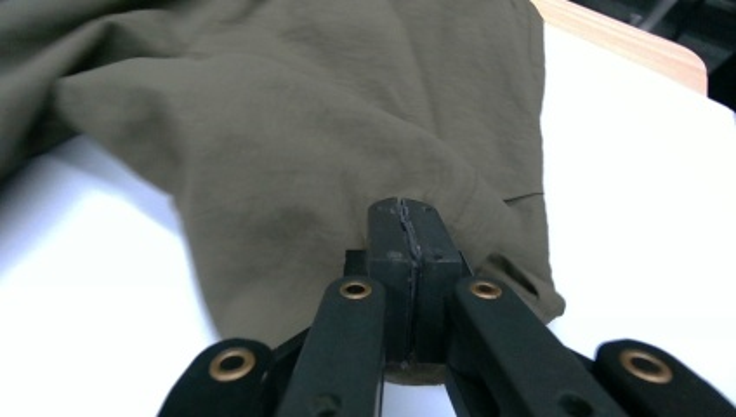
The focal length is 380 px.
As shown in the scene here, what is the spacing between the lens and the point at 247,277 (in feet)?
0.531

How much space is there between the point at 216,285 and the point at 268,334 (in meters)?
0.031

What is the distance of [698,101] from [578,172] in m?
0.140

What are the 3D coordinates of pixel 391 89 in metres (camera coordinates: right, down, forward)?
(0.014, -0.068, 0.218)

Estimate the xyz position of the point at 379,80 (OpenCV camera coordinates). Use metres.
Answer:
(0.007, -0.074, 0.219)

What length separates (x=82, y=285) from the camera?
167 millimetres

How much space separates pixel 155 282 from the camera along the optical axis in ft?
0.563

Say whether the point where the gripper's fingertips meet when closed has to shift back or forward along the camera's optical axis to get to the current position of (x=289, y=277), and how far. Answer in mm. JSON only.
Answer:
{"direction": "forward", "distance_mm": 52}

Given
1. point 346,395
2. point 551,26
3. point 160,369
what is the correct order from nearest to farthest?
point 346,395
point 160,369
point 551,26

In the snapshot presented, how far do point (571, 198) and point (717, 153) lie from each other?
13.0 cm

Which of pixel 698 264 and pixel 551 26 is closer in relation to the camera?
pixel 698 264

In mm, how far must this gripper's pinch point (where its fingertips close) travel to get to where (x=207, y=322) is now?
106

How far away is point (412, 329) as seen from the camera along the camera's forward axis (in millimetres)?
84

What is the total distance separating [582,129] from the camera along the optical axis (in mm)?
254

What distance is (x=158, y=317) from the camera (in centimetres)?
16.5

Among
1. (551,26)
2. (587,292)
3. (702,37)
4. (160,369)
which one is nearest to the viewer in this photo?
(160,369)

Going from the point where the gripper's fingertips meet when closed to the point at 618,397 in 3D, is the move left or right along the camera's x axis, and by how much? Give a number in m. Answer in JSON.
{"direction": "right", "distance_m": 0.028}

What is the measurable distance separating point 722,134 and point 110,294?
39.4cm

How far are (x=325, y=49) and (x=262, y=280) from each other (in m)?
0.140

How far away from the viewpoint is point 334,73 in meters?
0.218

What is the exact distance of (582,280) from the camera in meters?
0.200

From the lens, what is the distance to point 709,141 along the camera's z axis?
0.265m

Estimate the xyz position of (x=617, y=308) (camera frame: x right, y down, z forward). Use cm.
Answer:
(13.0, 5.2, 19.5)

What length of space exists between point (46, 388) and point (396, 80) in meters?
0.216

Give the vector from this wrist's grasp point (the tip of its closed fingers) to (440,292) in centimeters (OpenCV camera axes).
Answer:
(0.6, 1.1, -3.3)

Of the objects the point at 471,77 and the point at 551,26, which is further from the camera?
the point at 551,26

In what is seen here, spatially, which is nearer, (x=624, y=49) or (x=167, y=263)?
(x=167, y=263)
